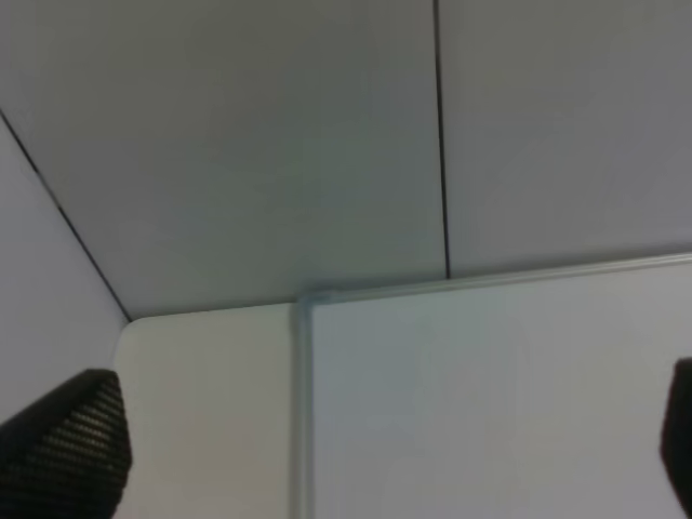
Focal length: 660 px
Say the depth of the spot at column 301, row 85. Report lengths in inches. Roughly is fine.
20

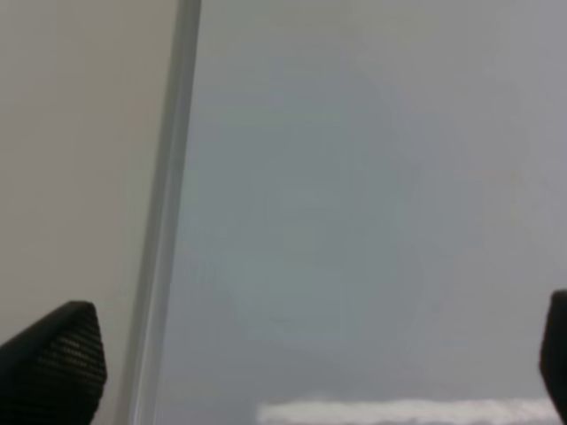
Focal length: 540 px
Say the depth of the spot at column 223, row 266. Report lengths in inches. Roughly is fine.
15

